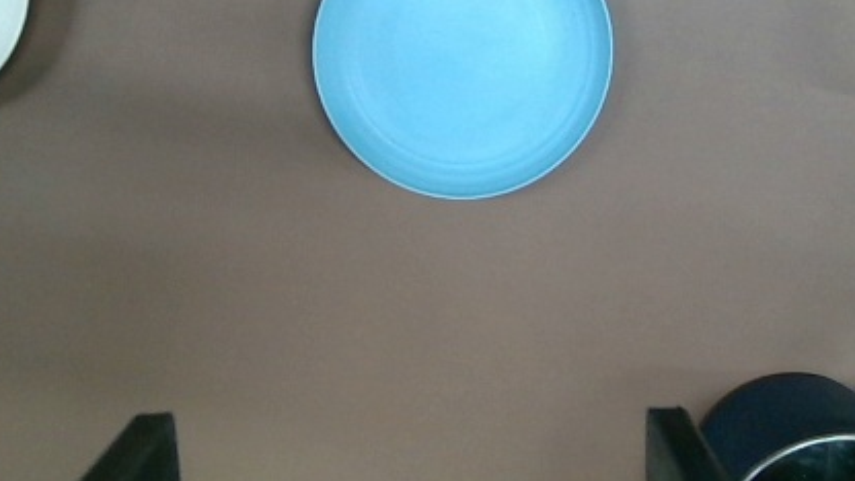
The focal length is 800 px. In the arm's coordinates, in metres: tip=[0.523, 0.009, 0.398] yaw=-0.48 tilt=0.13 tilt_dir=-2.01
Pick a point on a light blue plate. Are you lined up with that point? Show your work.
Light blue plate: at (463, 50)
Spot straight below the gripper: (442, 74)
Error right in the picture ≈ 0.015 m
Error up in the picture ≈ 0.017 m
Picture right, in the arm's axes = (cos(yaw), sin(yaw)) = (cos(-0.48), sin(-0.48)) = (0.887, -0.462)
Picture up, in the arm's axes = (-sin(yaw), cos(yaw)) = (0.462, 0.887)
Move = error right × picture right + error up × picture up = 0.015 × (0.887, -0.462) + 0.017 × (0.462, 0.887) = (0.021, 0.008) m
New position = tip + move = (0.523, 0.009) + (0.021, 0.008) = (0.544, 0.017) m
Length of the move = √(0.021² + 0.008²) = 0.022 m
Lined up (within 0.02 m)? 0.022 ≥ 0.02, so no
